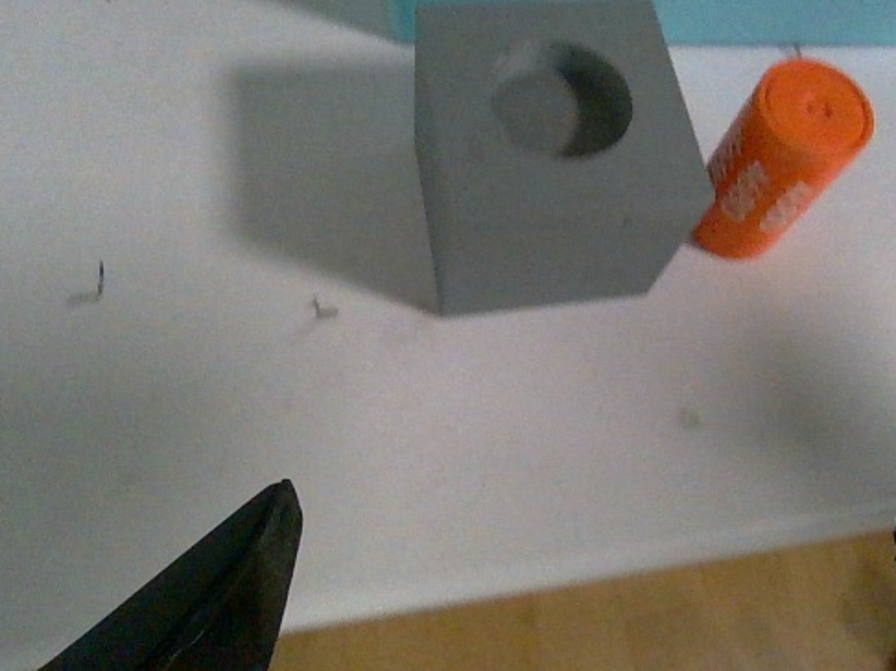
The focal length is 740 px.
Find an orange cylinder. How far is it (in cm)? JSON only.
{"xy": [804, 122], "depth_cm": 26.3}
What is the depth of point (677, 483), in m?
0.287
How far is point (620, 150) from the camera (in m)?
0.245
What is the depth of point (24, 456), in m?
0.259
